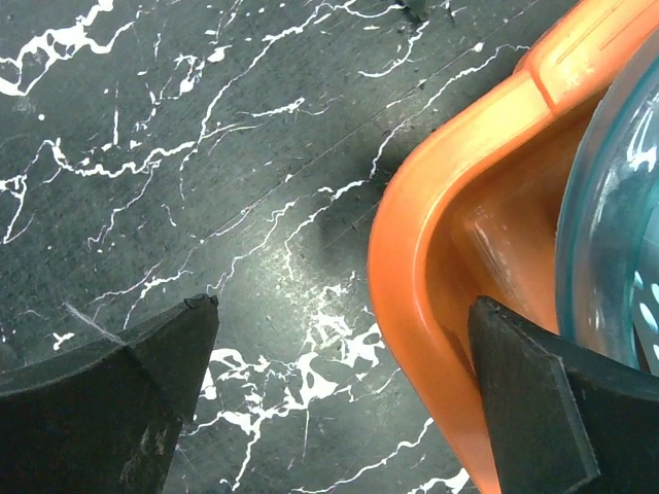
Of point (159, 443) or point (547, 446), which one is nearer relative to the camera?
point (547, 446)

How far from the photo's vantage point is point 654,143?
0.300 ft

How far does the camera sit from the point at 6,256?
265 millimetres

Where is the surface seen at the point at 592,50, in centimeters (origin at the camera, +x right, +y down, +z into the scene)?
(6.6, -4.9, 10.6)

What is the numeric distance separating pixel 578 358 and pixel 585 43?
77mm

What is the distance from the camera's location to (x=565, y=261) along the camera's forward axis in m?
0.10

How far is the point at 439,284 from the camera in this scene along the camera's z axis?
0.14 m

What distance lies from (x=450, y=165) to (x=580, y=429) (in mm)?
71

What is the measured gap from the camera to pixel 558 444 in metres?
0.08

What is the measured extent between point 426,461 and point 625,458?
215 millimetres

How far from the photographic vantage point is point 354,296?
24.0 cm

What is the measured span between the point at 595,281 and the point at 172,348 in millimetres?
107

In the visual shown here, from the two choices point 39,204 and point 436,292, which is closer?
point 436,292

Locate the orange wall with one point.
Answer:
(420, 268)

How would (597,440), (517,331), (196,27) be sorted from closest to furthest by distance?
(597,440), (517,331), (196,27)

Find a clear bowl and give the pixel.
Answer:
(604, 185)

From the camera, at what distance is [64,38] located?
23.7cm

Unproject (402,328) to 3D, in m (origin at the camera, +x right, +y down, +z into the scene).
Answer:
(0.021, 0.024, 0.129)

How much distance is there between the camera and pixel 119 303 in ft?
0.85
